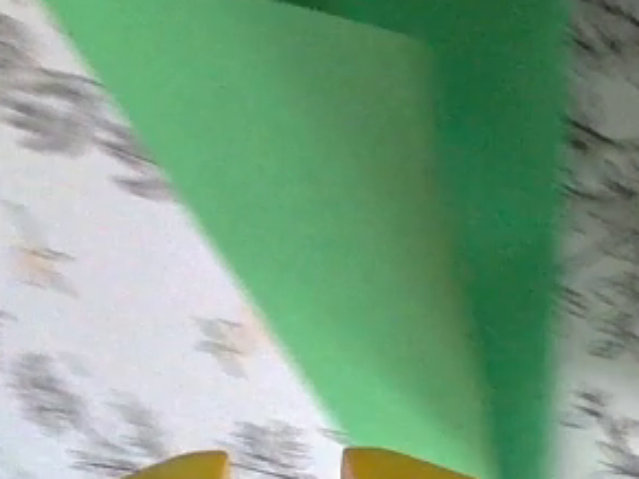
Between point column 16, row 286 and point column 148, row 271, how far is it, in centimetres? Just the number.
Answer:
4.1
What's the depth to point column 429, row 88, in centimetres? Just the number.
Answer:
11.1
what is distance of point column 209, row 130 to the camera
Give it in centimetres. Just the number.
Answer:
13.4
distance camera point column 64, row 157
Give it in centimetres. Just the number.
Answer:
15.7
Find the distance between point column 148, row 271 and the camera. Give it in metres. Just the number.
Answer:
0.152
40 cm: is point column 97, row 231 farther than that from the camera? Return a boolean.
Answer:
false
